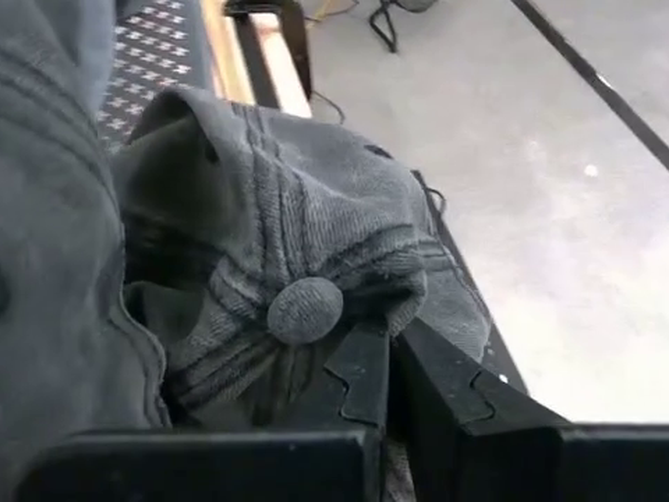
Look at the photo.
Looking at this photo, is point column 400, row 289 or point column 416, row 71 farther from where the picture was taken?
Options: point column 400, row 289 | point column 416, row 71
Answer:
point column 416, row 71
What depth would a depth sensor at the camera report for point column 626, row 156?
Options: 1.5 m | 0.5 m | 0.3 m | 0.9 m
Answer:
1.5 m
What's the z-distance of point column 609, row 363 from the camera?
Options: 0.3 m | 1.1 m | 0.7 m | 0.5 m
Answer:
1.1 m
What's the camera depth reading for point column 552, row 275?
Options: 2.6 m | 1.3 m | 0.6 m | 5.3 m
Answer:
1.3 m
From the camera's point of view, is point column 552, row 335 or point column 512, row 36 farther away?
Options: point column 552, row 335 | point column 512, row 36
Answer:
point column 512, row 36
What's the straight distance from point column 552, row 275 over to point column 416, row 71?
Options: 1.0 m | 3.6 m | 2.4 m | 1.5 m
Answer:
1.0 m
